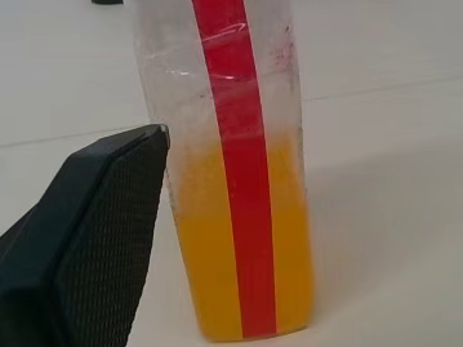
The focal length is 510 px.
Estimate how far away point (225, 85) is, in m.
0.127
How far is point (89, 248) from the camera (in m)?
0.066
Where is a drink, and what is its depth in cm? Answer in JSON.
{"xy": [206, 236], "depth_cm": 14.6}
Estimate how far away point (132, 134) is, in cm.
9.8
